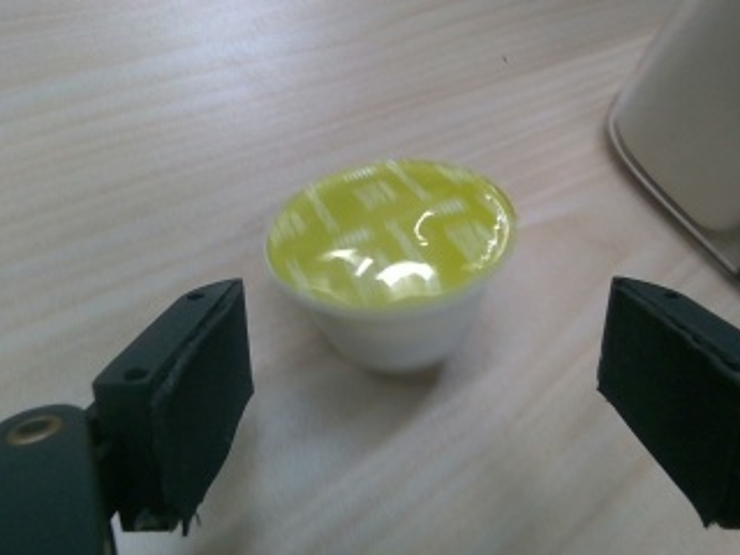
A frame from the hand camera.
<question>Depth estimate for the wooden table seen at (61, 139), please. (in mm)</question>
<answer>147</answer>
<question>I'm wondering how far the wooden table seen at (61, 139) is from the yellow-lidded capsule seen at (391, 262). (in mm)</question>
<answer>113</answer>
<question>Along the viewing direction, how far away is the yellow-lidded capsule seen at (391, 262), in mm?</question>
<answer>98</answer>
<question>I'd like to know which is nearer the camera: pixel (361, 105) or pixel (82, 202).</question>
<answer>pixel (82, 202)</answer>
